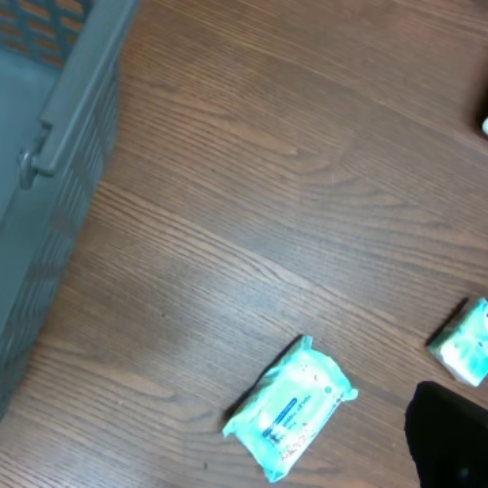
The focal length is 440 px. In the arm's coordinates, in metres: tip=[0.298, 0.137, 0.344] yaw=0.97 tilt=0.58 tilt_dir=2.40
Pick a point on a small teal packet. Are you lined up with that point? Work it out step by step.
Small teal packet: pixel (279, 419)
Going straight down, the gripper lands at: (163, 320)
Offset right in the picture ≈ 0.112 m
Offset up in the picture ≈ -0.092 m
Picture right, in the arm's axes = (cos(yaw), sin(yaw)) = (cos(0.97), sin(0.97)) = (0.565, 0.825)
Picture up, in the arm's axes = (-sin(yaw), cos(yaw)) = (-0.825, 0.565)
Move = offset right × picture right + offset up × picture up = 0.112 × (0.565, 0.825) + (-0.092) × (-0.825, 0.565) = (0.139, 0.040) m
Target = tip + move = (0.298, 0.137) + (0.139, 0.040) = (0.437, 0.177) m
Distance to move = √(0.139² + 0.040²) = 0.145 m
Lined up (within 0.02 m)? 0.145 ≥ 0.02, so no
